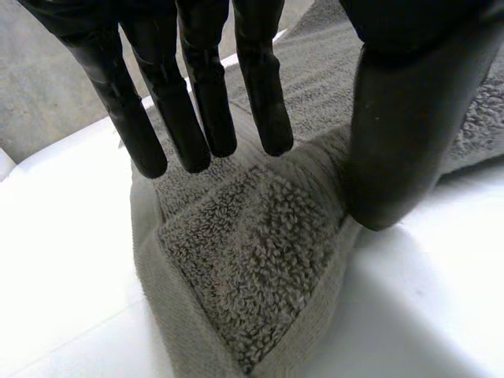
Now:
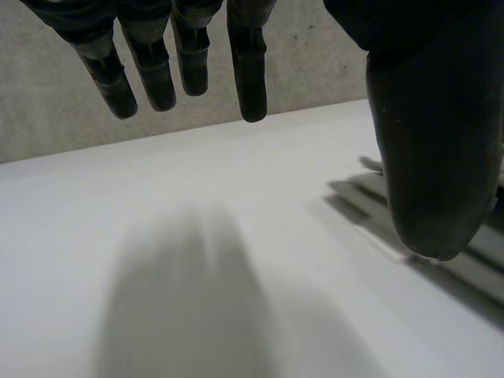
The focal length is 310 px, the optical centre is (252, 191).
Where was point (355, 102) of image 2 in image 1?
out of view
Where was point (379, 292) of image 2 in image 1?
out of view
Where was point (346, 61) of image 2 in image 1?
out of view
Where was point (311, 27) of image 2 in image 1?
out of view
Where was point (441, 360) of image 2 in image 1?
out of view
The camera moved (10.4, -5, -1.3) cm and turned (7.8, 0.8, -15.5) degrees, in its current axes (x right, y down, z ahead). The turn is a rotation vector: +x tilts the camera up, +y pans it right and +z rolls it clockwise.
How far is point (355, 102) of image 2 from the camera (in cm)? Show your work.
Same point in image 1: out of view, so can't triangulate
Estimated depth ≈ 70.8 cm
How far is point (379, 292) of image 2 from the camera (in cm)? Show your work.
Same point in image 1: out of view, so can't triangulate
Estimated depth ≈ 20.1 cm
